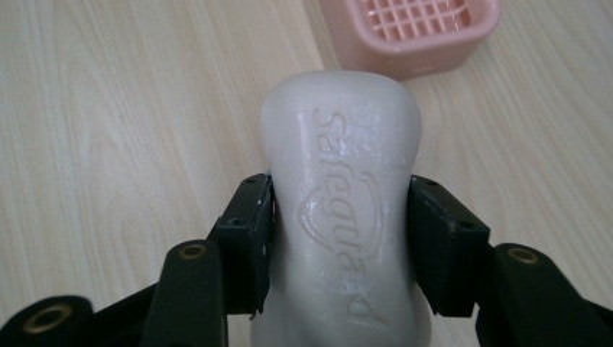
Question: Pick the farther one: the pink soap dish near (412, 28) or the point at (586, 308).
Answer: The pink soap dish near (412, 28).

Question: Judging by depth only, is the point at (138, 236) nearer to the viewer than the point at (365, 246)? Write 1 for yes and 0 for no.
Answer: 0

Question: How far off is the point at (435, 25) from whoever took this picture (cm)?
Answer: Approx. 18.2 centimetres.

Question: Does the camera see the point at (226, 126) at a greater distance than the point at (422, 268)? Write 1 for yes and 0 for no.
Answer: 1

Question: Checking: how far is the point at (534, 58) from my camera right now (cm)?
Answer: Approx. 20.3 centimetres.

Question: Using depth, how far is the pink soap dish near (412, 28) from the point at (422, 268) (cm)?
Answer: Approx. 15.2 centimetres.

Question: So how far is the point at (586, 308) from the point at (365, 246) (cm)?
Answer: Approx. 3.8 centimetres.

